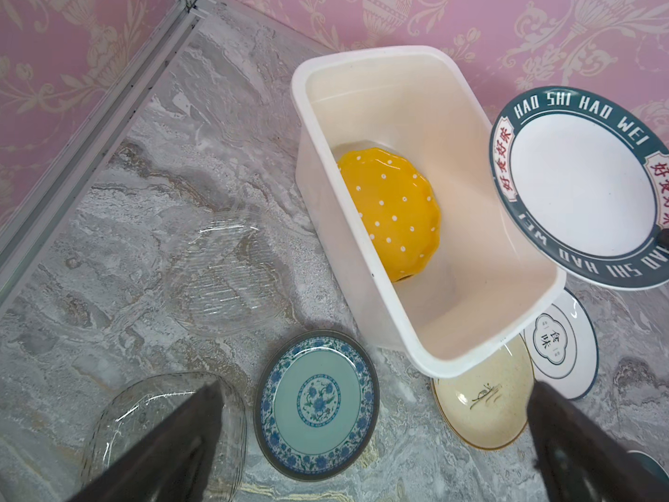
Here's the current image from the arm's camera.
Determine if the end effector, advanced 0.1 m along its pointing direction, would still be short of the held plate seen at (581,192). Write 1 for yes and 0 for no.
1
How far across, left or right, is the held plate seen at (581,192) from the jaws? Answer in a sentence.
To be in line with the held plate seen at (581,192), the fingertips should slide 0.184 m right.
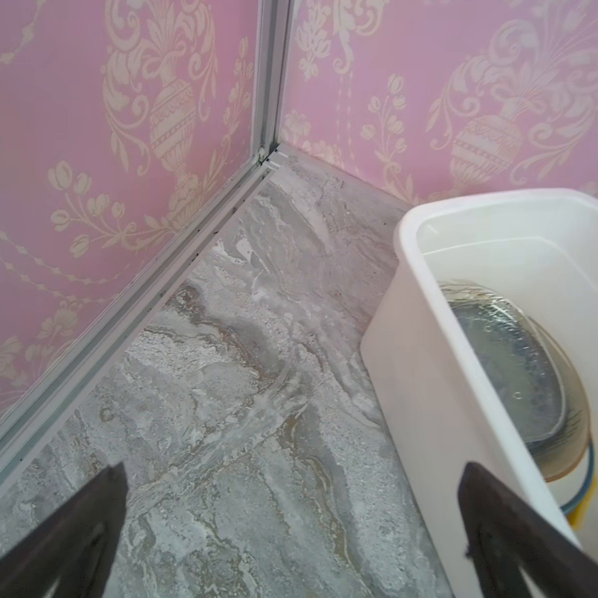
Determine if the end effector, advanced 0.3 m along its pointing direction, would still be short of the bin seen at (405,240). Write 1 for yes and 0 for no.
0
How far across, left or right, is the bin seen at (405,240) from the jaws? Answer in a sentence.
To be in line with the bin seen at (405,240), the fingertips should slide 0.087 m right.
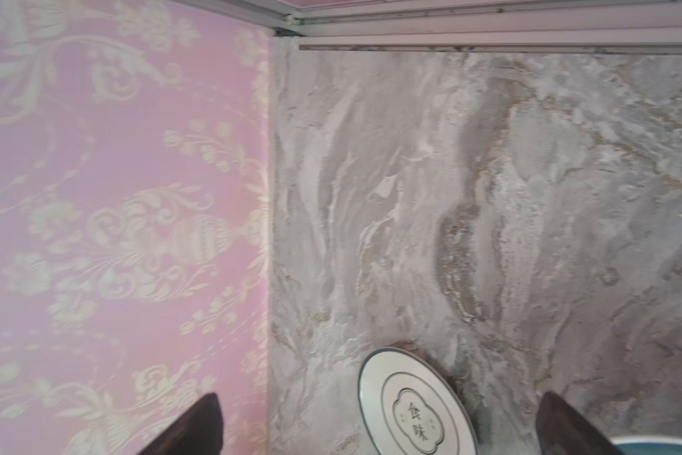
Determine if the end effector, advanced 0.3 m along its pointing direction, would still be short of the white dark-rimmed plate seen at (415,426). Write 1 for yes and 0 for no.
0
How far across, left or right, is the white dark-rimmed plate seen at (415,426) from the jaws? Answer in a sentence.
To be in line with the white dark-rimmed plate seen at (415,426), the fingertips should slide 0.050 m right.
